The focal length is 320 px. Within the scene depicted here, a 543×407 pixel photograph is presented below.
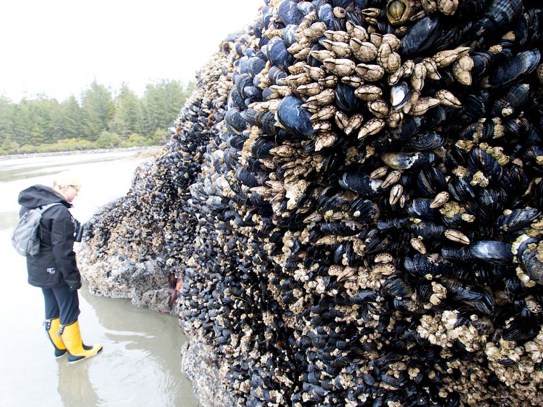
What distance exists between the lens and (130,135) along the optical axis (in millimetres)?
50881

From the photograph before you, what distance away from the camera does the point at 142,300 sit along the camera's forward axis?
4215 mm

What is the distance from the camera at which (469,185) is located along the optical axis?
1100 mm

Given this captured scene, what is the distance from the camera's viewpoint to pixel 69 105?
5617 cm

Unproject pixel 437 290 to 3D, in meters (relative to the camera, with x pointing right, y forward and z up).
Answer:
(0.61, 1.21, -0.32)

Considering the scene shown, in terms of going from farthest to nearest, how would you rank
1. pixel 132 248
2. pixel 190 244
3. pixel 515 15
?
1. pixel 132 248
2. pixel 190 244
3. pixel 515 15

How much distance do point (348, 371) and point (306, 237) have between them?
75 centimetres

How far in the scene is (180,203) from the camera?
346 cm

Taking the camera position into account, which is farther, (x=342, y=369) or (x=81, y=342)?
(x=81, y=342)

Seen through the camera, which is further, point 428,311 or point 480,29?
point 428,311

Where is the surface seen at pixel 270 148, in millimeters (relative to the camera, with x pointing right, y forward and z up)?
(-5, 1335, 228)

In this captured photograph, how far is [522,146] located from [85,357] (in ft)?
13.9

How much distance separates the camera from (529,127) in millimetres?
1039

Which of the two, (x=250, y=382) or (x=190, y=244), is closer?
(x=250, y=382)

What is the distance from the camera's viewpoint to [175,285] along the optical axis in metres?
4.18

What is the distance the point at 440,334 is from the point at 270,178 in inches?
36.3

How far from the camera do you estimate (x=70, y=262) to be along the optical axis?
3300mm

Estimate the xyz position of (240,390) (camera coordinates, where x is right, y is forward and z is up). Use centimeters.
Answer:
(-22, 224, -131)

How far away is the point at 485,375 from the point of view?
1.39 meters

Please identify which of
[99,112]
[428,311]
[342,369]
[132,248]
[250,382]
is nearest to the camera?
[428,311]

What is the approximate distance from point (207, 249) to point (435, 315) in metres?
1.67

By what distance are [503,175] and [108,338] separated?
13.9 ft

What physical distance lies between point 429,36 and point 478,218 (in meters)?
0.62
